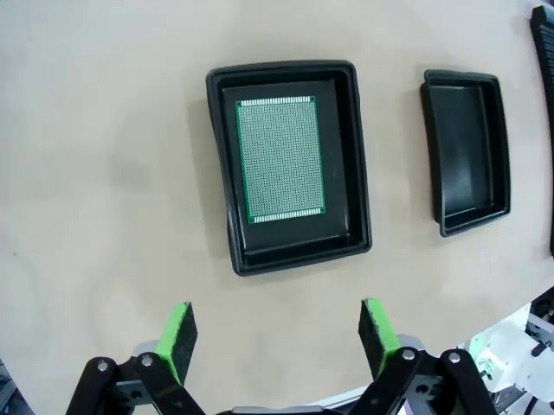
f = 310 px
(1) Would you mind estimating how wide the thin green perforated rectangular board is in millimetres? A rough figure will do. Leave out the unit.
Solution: 78
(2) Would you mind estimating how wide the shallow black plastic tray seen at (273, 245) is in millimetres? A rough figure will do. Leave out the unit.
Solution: 134
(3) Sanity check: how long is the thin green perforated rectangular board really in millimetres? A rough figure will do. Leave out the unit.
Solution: 120
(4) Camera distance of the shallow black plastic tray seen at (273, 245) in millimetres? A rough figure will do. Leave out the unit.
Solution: 313
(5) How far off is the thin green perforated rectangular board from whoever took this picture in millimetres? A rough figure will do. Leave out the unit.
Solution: 297
